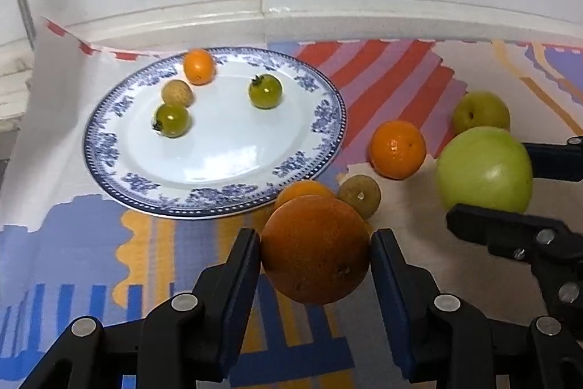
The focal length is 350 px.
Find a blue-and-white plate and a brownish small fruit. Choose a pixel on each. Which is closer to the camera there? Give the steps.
Blue-and-white plate: at (238, 154), depth ~ 25.3 cm
Brownish small fruit: at (361, 192), depth ~ 20.6 cm
Depths: 20.6 < 25.3
Answer: brownish small fruit
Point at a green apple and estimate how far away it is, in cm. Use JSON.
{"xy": [484, 166], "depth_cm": 13.8}
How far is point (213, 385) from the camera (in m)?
0.13
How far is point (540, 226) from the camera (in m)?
0.11
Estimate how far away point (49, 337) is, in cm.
13.3
